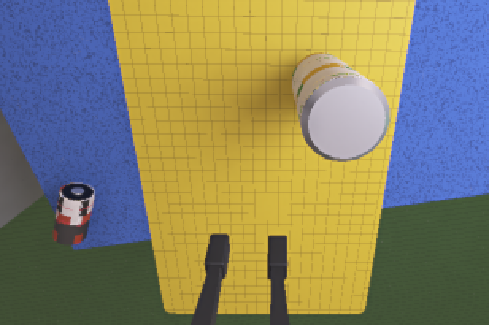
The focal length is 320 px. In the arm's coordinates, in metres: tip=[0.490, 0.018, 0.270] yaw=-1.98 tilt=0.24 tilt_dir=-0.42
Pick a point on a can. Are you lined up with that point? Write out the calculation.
Can: pixel (338, 108)
Where the gripper would land: (264, 112)
Gap right in the image ≈ 0.047 m
Gap up in the image ≈ 0.042 m
Image right, in the arm's axes = (cos(yaw), sin(yaw)) = (cos(-1.98), sin(-1.98)) = (-0.398, -0.917)
Image up, in the arm's axes = (-sin(yaw), cos(yaw)) = (0.917, -0.398)
Move = gap right × image right + gap up × image up = 0.047 × (-0.398, -0.917) + 0.042 × (0.917, -0.398) = (0.020, -0.060) m
Target = tip + move = (0.490, 0.018) + (0.020, -0.060) = (0.510, -0.042) m
Length of the move = √(0.020² + (-0.060)²) = 0.063 m
Lined up (within 0.02 m)? 0.063 ≥ 0.02, so no
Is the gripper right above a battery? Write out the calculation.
Battery: pixel (73, 213)
Where the gripper would land: (264, 112)
Gap right in the image ≈ -0.199 m
Gap up in the image ≈ -0.105 m
Image right, in the arm's axes = (cos(yaw), sin(yaw)) = (cos(-1.98), sin(-1.98)) = (-0.398, -0.917)
Image up, in the arm's axes = (-sin(yaw), cos(yaw)) = (0.917, -0.398)
Move = gap right × image right + gap up × image up = -0.199 × (-0.398, -0.917) + (-0.105) × (0.917, -0.398) = (-0.017, 0.224) m
Target = tip + move = (0.490, 0.018) + (-0.017, 0.224) = (0.473, 0.242) m
Length of the move = √((-0.017)² + 0.224²) = 0.225 m
Lined up (within 0.02 m)? 0.225 ≥ 0.02, so no
